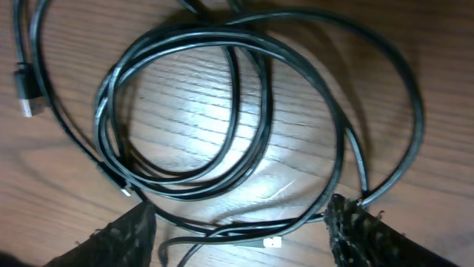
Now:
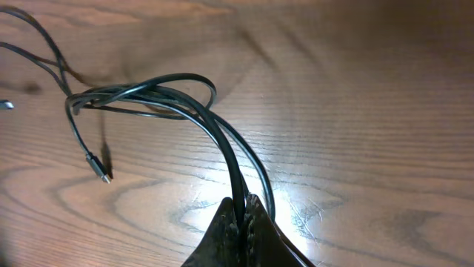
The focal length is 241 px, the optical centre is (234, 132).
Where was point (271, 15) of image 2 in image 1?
out of view
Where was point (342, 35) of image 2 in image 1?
out of view
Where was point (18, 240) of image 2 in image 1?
out of view
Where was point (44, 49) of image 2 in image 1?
out of view
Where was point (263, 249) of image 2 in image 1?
on the gripper
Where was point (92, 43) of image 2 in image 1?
out of view
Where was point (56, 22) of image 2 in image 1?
out of view
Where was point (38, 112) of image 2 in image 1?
out of view
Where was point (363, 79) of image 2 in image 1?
out of view
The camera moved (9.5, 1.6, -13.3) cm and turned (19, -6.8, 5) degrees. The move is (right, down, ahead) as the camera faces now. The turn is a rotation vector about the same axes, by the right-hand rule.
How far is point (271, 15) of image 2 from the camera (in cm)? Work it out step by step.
In image 1: out of view, so can't triangulate
Depth by eye ≈ 22.1 cm
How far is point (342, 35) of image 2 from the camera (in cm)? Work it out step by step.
In image 1: out of view, so can't triangulate
Depth by eye ≈ 20.8 cm
